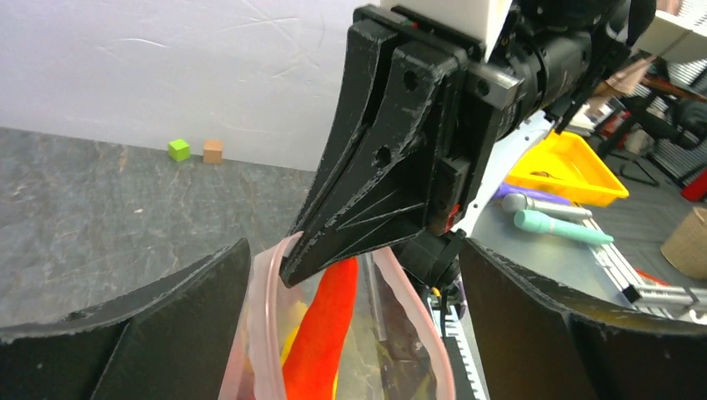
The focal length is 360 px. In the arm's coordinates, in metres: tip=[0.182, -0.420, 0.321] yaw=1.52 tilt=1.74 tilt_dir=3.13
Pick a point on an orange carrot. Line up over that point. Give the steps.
Orange carrot: at (318, 331)
Spot straight below the gripper: (317, 353)
Gap right in the picture ≈ -0.002 m
Gap up in the picture ≈ 0.009 m
Picture right, in the arm's axes = (cos(yaw), sin(yaw)) = (cos(1.52), sin(1.52)) = (0.051, 0.999)
Picture up, in the arm's axes = (-sin(yaw), cos(yaw)) = (-0.999, 0.051)
Move = gap right × picture right + gap up × picture up = -0.002 × (0.051, 0.999) + 0.009 × (-0.999, 0.051) = (-0.009, -0.002) m
Goal = tip + move = (0.182, -0.420) + (-0.009, -0.002) = (0.173, -0.422) m
Distance to move = √((-0.009)² + (-0.002)²) = 0.009 m
Lined up before the move (within 0.02 m)? 0.009 < 0.02, so yes
